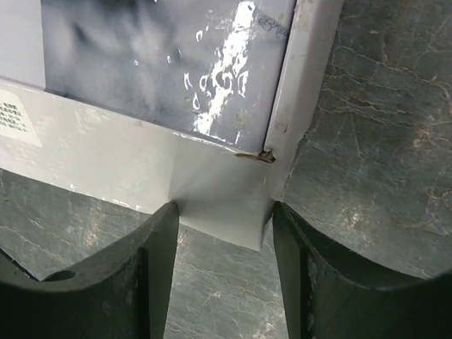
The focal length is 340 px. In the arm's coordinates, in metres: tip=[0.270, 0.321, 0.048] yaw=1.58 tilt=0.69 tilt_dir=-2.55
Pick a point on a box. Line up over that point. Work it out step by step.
Box: pixel (137, 83)
Spot straight below the gripper: (225, 210)
Gap right in the image ~ -0.018 m
Gap up in the image ~ 0.057 m
Image right, in the arm's axes = (cos(yaw), sin(yaw)) = (cos(1.58), sin(1.58)) = (-0.009, 1.000)
Image up, in the arm's axes = (-sin(yaw), cos(yaw)) = (-1.000, -0.009)
Move = gap right * image right + gap up * image up = -0.018 * (-0.009, 1.000) + 0.057 * (-1.000, -0.009) = (-0.057, -0.019) m
New position = tip + move = (0.270, 0.321) + (-0.057, -0.019) = (0.213, 0.302) m
Length of the move = sqrt((-0.057)**2 + (-0.019)**2) = 0.060 m
Lined up already (within 0.02 m)? 0.060 >= 0.02, so no
